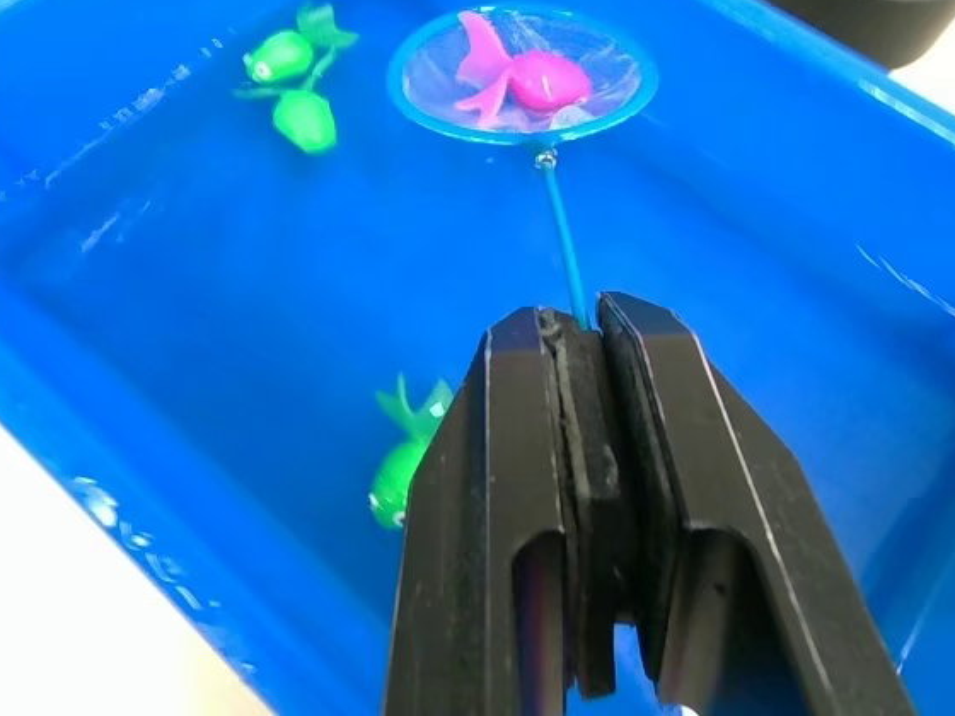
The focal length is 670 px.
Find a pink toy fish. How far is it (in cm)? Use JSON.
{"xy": [546, 84], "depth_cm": 19.2}
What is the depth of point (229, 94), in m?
0.23
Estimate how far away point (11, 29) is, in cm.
18.3
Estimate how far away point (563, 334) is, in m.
0.08
